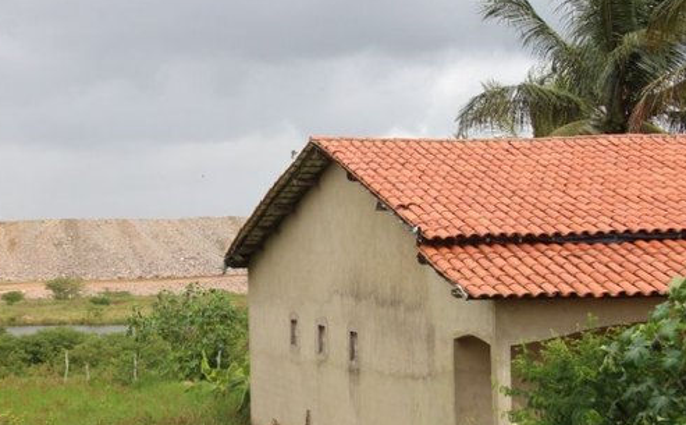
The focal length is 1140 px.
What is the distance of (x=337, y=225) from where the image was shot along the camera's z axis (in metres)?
17.0

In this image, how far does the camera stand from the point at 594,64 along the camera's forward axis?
85.7 ft

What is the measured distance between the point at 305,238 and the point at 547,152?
4011 millimetres

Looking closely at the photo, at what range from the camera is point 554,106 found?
87.8 ft

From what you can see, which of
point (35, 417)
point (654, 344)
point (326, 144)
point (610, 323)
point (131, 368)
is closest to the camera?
point (654, 344)

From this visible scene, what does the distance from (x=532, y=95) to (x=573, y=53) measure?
1580 millimetres

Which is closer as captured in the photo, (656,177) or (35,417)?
(656,177)

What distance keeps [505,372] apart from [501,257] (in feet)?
5.05

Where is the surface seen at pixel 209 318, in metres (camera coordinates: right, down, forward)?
(-4.04, 3.20, 34.20)

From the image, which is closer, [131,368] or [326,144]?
[326,144]

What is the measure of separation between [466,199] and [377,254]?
1.48 metres

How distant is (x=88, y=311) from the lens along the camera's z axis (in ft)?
215

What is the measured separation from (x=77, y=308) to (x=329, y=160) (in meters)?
56.1

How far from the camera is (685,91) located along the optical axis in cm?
2150

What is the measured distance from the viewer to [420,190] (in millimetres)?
15053

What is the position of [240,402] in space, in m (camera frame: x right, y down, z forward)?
(-2.07, 3.81, 22.75)

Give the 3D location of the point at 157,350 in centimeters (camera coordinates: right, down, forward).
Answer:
(-537, 400, 3273)

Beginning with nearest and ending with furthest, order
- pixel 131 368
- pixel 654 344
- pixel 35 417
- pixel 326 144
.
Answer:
pixel 654 344, pixel 326 144, pixel 35 417, pixel 131 368

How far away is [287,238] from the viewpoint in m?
19.0

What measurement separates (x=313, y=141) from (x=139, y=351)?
1829 centimetres

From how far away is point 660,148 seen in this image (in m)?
18.2

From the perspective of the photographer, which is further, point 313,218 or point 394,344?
point 313,218

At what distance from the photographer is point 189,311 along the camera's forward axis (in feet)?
115
